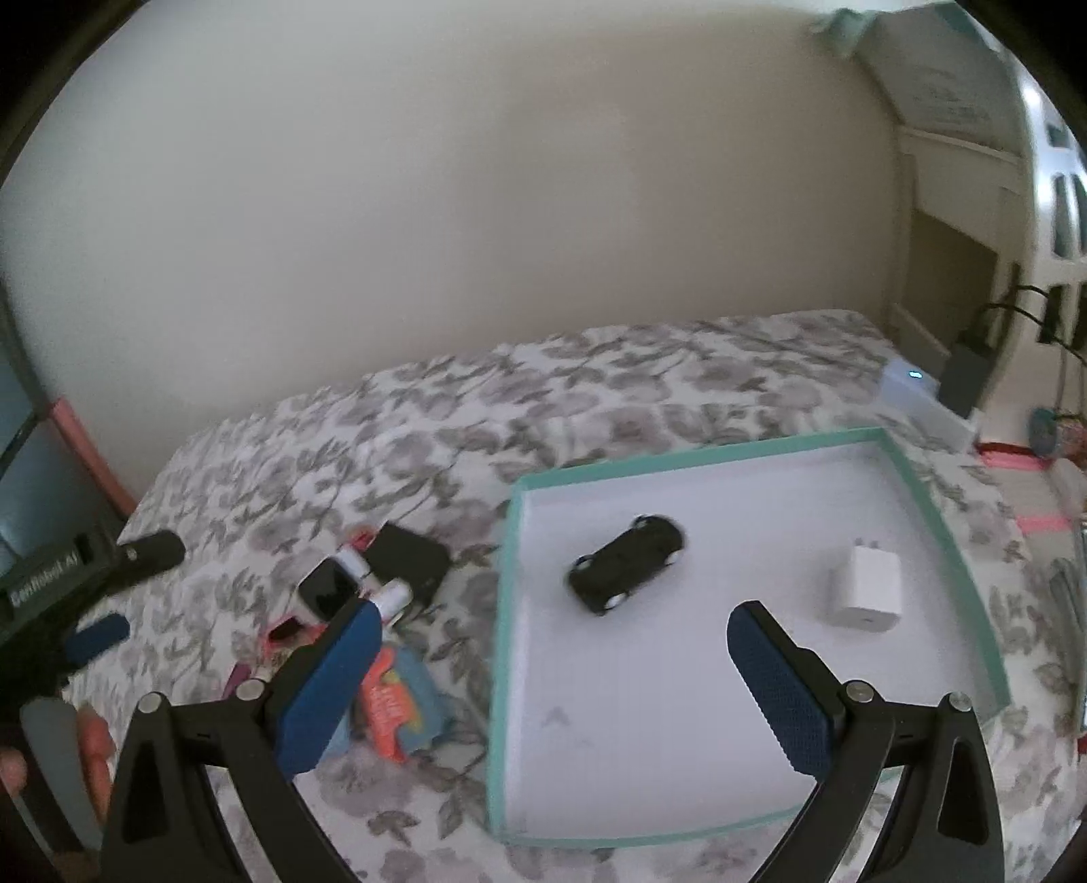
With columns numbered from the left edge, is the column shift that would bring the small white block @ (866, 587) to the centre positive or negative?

negative

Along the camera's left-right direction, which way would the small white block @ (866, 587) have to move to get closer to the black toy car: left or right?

left

